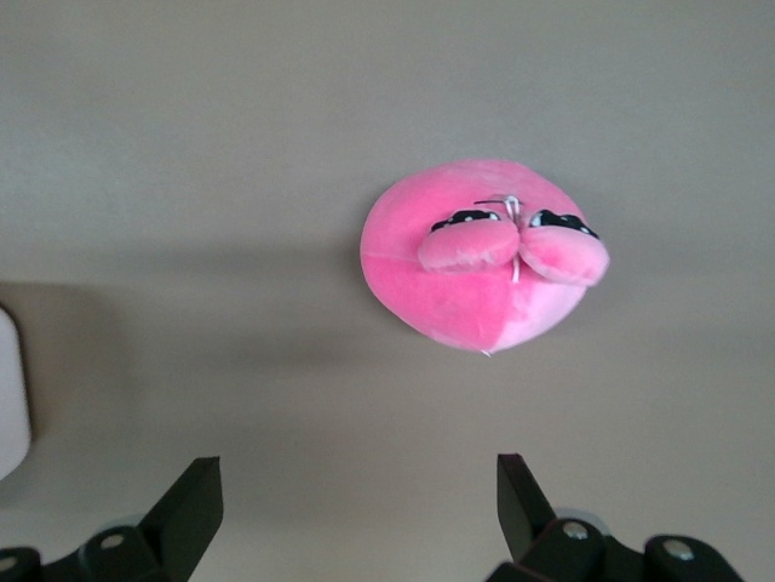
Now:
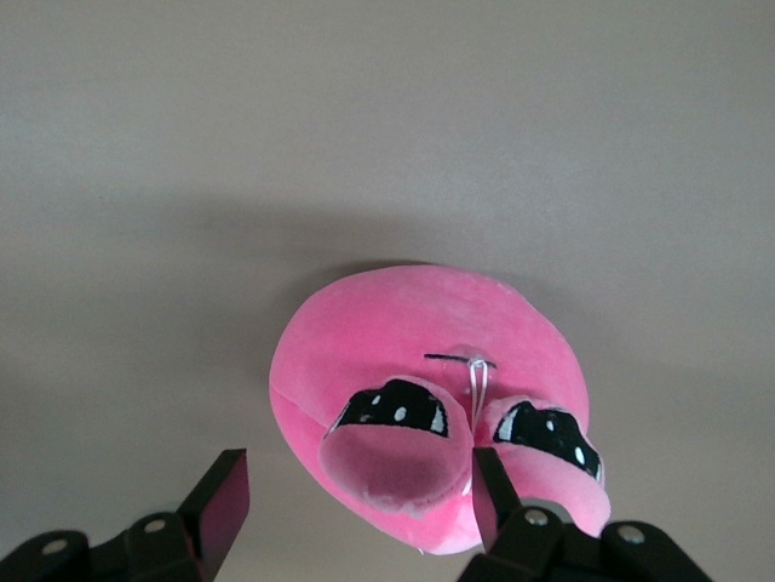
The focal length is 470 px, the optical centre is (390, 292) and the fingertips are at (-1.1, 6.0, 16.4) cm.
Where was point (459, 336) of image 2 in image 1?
[495, 189]
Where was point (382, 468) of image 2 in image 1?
[465, 238]
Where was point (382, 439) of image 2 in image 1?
[460, 228]
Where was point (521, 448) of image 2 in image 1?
[547, 227]
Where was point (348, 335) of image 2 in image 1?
[418, 201]
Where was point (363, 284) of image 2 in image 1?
[420, 173]
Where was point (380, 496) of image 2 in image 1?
[468, 250]
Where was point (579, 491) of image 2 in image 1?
[586, 242]
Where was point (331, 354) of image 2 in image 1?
[409, 215]
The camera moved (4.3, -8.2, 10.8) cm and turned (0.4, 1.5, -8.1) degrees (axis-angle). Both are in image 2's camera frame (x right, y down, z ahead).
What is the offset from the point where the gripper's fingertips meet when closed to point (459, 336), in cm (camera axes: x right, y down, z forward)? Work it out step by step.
In image 1: (495, 189)
Lens distortion: small
Corrected for the turn = (495, 189) rotated by (-0.4, -1.5, 8.1) degrees = (495, 208)
Parallax in y = 208 - 336 = -128 px
Pixels from centre = 208 - 292 = -84 px
Depth = (focal length × move down - pixels from centre × move ahead) / parallax = (470 × (-8.2) - (-84) × 10.8) / (-128) = (-3854 - (-907.2)) / (-128) = -2946.8 / (-128) = 23.0 cm
Right of the camera = (x - centre x) × depth / focal length = (459 - 390) × 23.0 / 470 = 3.4 cm
Down from the camera = (y - centre y) × depth / focal length = (336 - 292) × 23.0 / 470 = 2.2 cm
From the fingertips = (right, down, depth) - fingertips = (3.4, 2.2, 23.0) - (-1.1, 6.0, 16.4) = (4.5, -3.8, 6.6) cm
If I closed now, would that point be between the fingertips? no
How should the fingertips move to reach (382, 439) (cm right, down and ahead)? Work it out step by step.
In image 1: (460, 228)
Lens distortion: small
Corrected for the turn = (460, 228) rotated by (-0.4, -1.5, 8.1) degrees = (455, 241)
Parallax in y = 241 - 439 = -198 px
Pixels from centre = 241 - 292 = -51 px
Depth = (focal length × move down - pixels from centre × move ahead) / parallax = (470 × (-8.2) - (-51) × 10.8) / (-198) = (-3854 - (-550.8)) / (-198) = -3303.2 / (-198) = 16.7 cm
Right of the camera = (x - centre x) × depth / focal length = (382 - 390) × 16.7 / 470 = -0.3 cm
Down from the camera = (y - centre y) × depth / focal length = (439 - 292) × 16.7 / 470 = 5.2 cm
From the fingertips = (right, down, depth) - fingertips = (-0.3, 5.2, 16.7) - (-1.1, 6.0, 16.4) = (0.8, -0.8, 0.3) cm
If I closed now, would that point be between the fingertips? yes
